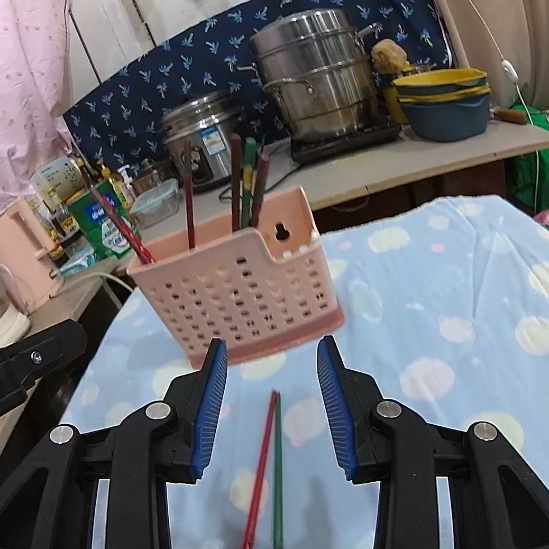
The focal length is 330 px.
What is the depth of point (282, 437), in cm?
25.8
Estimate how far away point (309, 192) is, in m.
0.641
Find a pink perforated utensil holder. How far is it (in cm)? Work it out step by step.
Pixel: (258, 290)
Edges: (158, 315), (323, 254)
Size in the image = √((323 - 158)² + (315 - 254)²) = 176 px
Physical size ≈ 17.9 cm
Depth = focal length · physical size / size in the image = 330 · 17.9 / 176 = 33.6 cm
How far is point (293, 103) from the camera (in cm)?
71.5
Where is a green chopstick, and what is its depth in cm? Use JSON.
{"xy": [279, 438], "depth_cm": 25.7}
